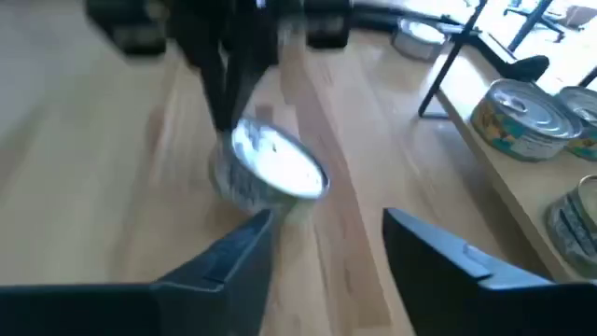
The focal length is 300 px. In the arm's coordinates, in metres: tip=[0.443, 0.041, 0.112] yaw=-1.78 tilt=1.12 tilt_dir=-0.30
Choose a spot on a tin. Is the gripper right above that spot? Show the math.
Tin: pixel (523, 122)
Spot straight below the gripper: (289, 322)
Gap right in the picture ≈ 0.191 m
Gap up in the picture ≈ 0.148 m
Picture right, in the arm's axes = (cos(yaw), sin(yaw)) = (cos(-1.78), sin(-1.78)) = (-0.208, -0.978)
Picture up, in the arm's axes = (-sin(yaw), cos(yaw)) = (0.978, -0.208)
Move = gap right * picture right + gap up * picture up = 0.191 * (-0.208, -0.978) + 0.148 * (0.978, -0.208) = (0.105, -0.218) m
New position = tip + move = (0.443, 0.041) + (0.105, -0.218) = (0.548, -0.177) m
Length of the move = sqrt(0.105^2 + (-0.218)^2) = 0.242 m
Lined up (within 0.02 m)? 0.242 >= 0.02, so no
